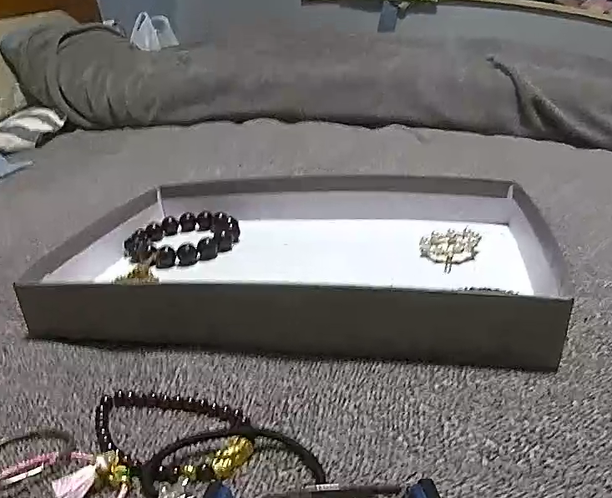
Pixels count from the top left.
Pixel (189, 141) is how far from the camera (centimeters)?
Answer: approximately 78.9 centimeters
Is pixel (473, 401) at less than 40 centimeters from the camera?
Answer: yes
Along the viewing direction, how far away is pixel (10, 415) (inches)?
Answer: approximately 7.9 inches
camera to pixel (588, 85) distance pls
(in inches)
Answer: approximately 28.3 inches
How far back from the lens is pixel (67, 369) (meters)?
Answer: approximately 0.236 meters
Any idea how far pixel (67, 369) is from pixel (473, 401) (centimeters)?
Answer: approximately 19.4 centimeters
